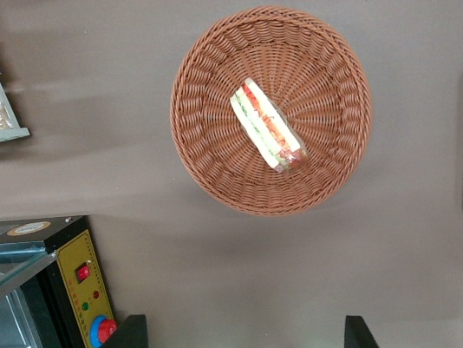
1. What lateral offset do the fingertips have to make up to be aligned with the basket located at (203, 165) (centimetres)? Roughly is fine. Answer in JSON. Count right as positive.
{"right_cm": -10}
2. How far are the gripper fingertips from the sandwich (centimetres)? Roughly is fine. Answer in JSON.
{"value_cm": 33}
